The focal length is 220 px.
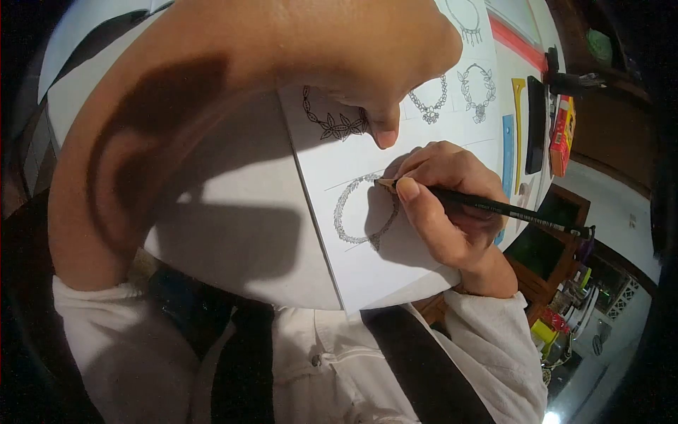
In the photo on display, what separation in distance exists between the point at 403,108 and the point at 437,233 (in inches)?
3.75

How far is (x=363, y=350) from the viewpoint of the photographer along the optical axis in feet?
0.647

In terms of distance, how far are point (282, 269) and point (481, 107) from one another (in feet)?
0.802

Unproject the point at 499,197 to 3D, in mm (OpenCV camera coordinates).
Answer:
(103, -8, 107)

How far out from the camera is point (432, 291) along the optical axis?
0.824 ft

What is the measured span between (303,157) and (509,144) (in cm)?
26.5

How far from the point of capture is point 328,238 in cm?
16.4

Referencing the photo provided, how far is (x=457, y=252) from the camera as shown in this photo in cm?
13.1

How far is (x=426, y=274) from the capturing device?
228mm

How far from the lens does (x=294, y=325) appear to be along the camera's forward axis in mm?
235

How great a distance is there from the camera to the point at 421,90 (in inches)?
5.75

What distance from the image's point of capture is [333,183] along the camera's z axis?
0.150 m

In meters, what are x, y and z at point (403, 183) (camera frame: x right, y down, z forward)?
(0.044, -0.017, 0.134)

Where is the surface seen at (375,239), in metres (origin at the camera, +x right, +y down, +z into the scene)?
(0.036, 0.026, 0.184)

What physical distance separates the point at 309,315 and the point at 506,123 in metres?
0.355

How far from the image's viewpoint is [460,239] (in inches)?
5.05
